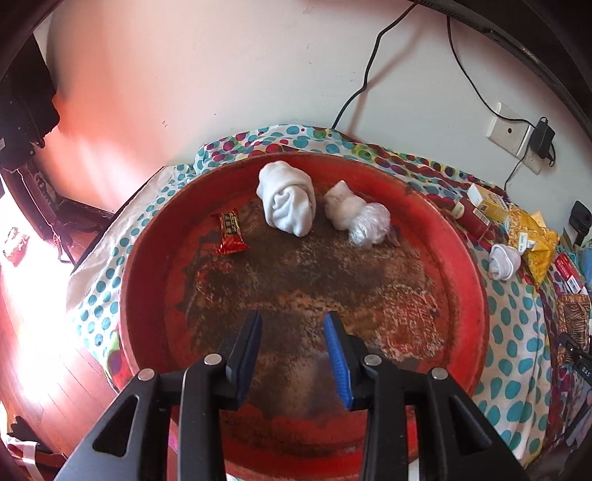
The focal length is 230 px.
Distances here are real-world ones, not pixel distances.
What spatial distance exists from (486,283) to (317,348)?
236 millimetres

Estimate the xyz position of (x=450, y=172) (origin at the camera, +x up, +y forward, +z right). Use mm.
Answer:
(168, 357, 321)

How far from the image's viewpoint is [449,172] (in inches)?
14.05

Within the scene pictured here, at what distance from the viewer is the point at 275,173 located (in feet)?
0.71

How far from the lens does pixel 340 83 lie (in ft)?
1.03

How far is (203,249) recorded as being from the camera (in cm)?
21.4

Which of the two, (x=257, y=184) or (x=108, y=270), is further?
(x=108, y=270)

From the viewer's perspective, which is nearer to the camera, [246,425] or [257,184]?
[246,425]

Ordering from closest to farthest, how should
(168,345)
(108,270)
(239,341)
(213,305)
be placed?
(239,341)
(168,345)
(213,305)
(108,270)

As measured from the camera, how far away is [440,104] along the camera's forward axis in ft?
0.90

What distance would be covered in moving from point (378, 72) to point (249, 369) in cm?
44.0

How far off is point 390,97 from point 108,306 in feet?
2.08

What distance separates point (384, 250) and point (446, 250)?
76 millimetres

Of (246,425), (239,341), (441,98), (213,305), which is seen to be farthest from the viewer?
(441,98)

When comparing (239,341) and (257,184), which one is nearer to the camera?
(239,341)

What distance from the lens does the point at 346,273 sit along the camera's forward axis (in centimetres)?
20.9

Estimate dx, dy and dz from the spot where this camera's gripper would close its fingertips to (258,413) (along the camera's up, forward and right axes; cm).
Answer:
(-7.7, 0.1, -2.4)

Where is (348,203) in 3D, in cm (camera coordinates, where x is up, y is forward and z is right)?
(5.2, 21.8, 5.6)

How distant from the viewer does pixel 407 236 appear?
0.24m

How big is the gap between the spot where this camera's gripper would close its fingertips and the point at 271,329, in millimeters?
51

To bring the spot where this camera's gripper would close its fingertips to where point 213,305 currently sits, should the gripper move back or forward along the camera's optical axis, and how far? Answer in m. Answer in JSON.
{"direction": "forward", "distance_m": 0.050}

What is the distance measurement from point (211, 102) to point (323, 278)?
462 millimetres

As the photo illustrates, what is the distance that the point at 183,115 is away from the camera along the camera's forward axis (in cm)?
43.9

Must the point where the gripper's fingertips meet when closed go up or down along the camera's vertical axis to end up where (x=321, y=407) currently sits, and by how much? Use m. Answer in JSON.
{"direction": "down", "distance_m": 0.074}

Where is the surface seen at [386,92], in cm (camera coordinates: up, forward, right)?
(28.7, 30.0, 16.6)

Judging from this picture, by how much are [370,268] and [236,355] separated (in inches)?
6.65

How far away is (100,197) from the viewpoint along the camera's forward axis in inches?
33.78
